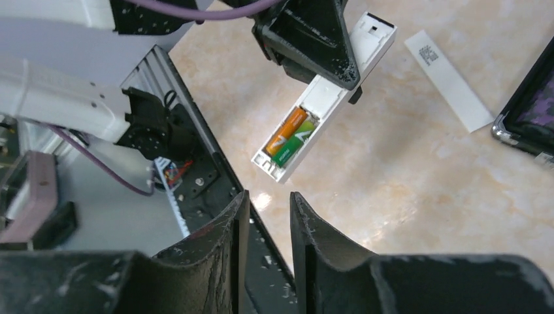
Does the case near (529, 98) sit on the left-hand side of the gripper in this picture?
nope
